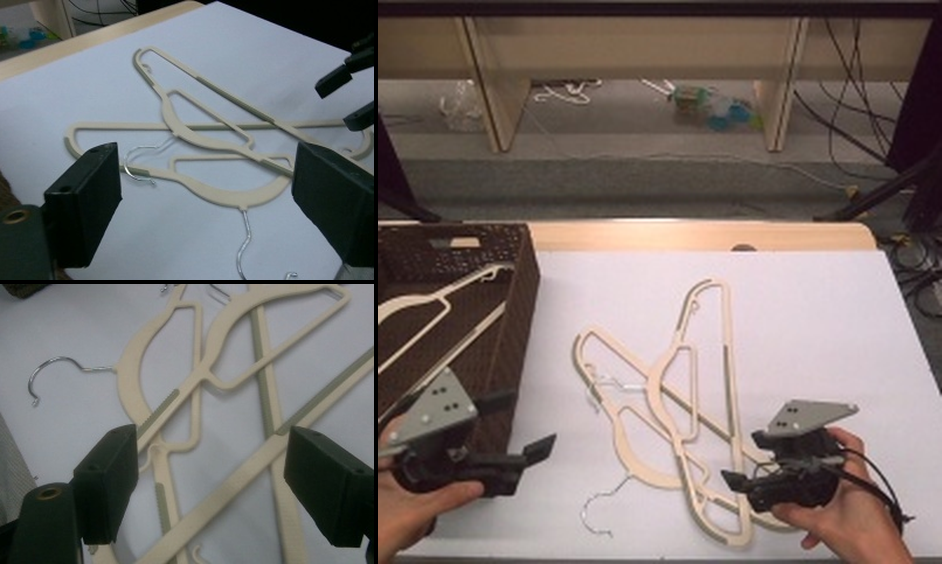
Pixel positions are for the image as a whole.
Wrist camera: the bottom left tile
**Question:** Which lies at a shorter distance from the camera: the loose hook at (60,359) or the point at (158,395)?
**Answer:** I'd say the point at (158,395).

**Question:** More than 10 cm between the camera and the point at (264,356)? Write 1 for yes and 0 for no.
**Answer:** 1

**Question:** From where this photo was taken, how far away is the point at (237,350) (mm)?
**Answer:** It's about 215 mm away.

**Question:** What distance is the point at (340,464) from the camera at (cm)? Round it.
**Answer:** Looks like 7 cm.

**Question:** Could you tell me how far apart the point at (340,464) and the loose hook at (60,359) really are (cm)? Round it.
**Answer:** approx 24 cm

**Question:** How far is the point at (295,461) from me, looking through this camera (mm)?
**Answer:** Its depth is about 91 mm.

